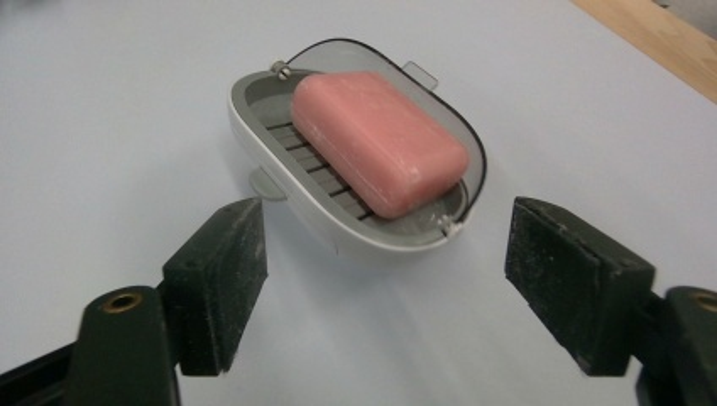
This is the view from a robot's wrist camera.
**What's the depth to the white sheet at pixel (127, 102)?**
about 257 millimetres

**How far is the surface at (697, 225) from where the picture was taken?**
about 194 millimetres

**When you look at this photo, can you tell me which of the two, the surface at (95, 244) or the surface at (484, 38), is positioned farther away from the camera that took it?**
the surface at (484, 38)

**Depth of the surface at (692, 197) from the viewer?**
about 203 millimetres

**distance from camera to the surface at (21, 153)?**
about 239 millimetres

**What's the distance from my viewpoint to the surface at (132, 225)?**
about 209 millimetres

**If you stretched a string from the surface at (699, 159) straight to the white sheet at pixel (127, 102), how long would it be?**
about 368 millimetres

